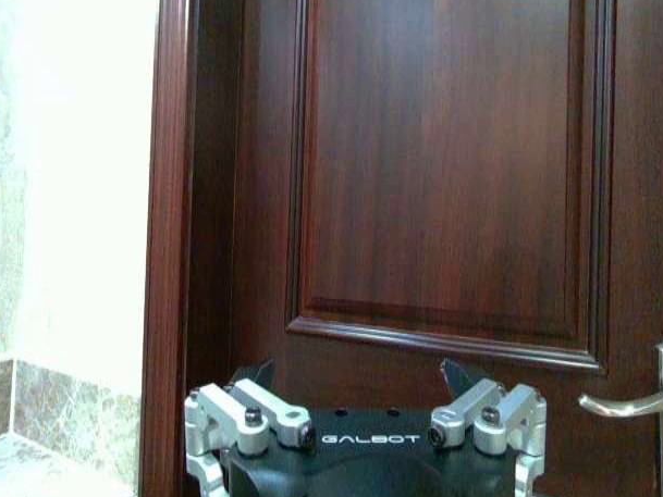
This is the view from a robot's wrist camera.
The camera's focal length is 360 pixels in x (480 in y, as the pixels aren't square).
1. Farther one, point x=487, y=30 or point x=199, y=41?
point x=199, y=41
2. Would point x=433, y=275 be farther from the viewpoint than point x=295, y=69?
nope
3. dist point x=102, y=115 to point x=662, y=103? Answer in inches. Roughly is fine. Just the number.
34
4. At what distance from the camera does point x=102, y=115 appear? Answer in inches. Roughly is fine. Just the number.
27
